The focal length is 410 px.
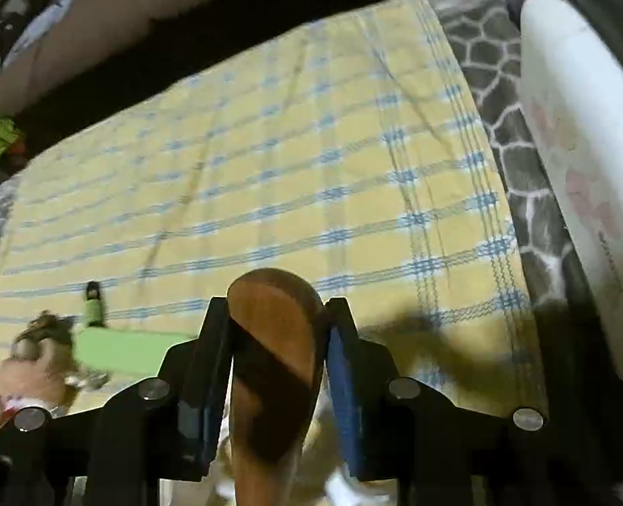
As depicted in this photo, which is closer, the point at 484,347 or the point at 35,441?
the point at 35,441

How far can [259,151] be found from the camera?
293 millimetres

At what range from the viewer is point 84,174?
0.39m

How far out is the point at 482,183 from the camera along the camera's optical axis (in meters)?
0.21

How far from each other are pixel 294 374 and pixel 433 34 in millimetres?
268

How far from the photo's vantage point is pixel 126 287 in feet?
0.95

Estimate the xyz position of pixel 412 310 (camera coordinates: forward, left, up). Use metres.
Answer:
(0.205, -0.051, -0.029)

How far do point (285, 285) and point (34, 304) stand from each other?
13.55 inches

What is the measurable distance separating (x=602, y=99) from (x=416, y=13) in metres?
0.22

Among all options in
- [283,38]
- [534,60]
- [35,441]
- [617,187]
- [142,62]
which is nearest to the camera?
[35,441]

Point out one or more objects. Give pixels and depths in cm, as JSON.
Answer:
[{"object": "wooden paddle", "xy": [275, 377], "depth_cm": 11.7}]

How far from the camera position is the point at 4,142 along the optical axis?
3.696 feet

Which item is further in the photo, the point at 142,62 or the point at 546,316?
the point at 142,62

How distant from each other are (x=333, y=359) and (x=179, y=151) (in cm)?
27.3

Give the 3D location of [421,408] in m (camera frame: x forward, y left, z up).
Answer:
(0.080, -0.023, -0.033)

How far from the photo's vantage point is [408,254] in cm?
21.8

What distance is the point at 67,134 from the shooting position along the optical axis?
1.02 meters

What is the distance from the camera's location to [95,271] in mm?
313
